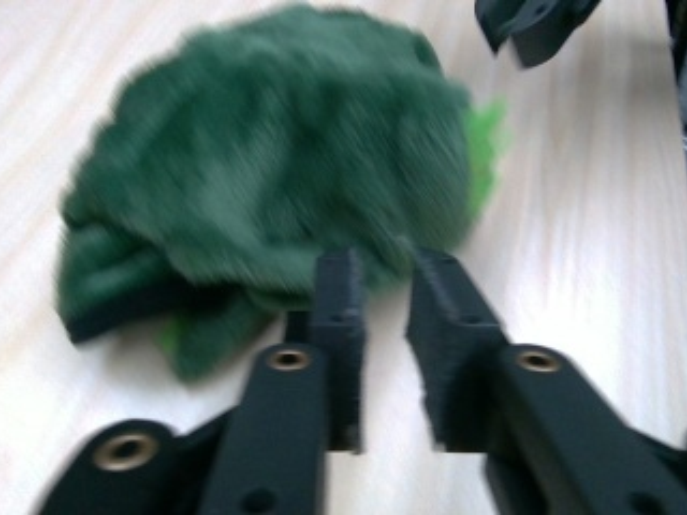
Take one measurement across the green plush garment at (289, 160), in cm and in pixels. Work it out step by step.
True span ≈ 14.9 cm
Edges: (58, 271), (451, 83)
Apparent span = √((451 − 58)² + (271 − 83)²) = 436 px
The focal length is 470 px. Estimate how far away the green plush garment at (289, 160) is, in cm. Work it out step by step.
Distance = focal length × true span ÷ apparent span = 470 × 14.9 ÷ 436 = 16.1 cm
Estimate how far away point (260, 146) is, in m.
0.152
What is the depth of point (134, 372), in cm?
17.0
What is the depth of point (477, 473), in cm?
15.8
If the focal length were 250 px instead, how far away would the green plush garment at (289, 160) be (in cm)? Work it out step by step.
Distance = focal length × true span ÷ apparent span = 250 × 14.9 ÷ 436 = 8.5 cm
